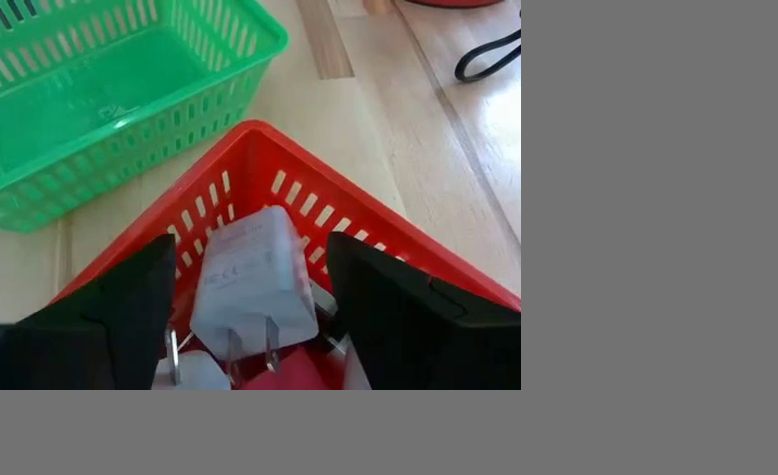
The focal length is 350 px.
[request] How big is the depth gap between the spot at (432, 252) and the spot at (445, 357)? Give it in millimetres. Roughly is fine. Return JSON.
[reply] {"estimate_mm": 47}
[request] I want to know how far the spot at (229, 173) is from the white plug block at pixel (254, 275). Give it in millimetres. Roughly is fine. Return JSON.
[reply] {"estimate_mm": 39}
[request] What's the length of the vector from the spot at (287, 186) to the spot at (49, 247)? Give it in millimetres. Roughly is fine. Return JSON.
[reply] {"estimate_mm": 112}
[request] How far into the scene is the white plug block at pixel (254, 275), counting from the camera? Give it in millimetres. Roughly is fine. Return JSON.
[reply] {"estimate_mm": 118}
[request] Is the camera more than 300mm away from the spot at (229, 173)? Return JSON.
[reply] {"estimate": false}
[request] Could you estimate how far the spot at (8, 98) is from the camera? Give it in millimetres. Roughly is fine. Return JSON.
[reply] {"estimate_mm": 183}
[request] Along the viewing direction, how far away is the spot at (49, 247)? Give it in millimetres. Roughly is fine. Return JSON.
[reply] {"estimate_mm": 154}
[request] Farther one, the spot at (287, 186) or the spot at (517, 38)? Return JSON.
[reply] {"estimate": "spot at (517, 38)"}
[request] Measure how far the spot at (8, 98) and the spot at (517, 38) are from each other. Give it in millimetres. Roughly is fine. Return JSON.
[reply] {"estimate_mm": 292}
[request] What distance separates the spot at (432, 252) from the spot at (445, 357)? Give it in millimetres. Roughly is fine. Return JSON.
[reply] {"estimate_mm": 52}
